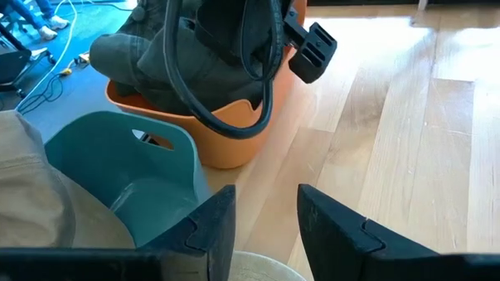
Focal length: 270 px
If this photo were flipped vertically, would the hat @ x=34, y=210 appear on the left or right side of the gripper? left
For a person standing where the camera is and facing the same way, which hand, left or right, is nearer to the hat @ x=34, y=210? left
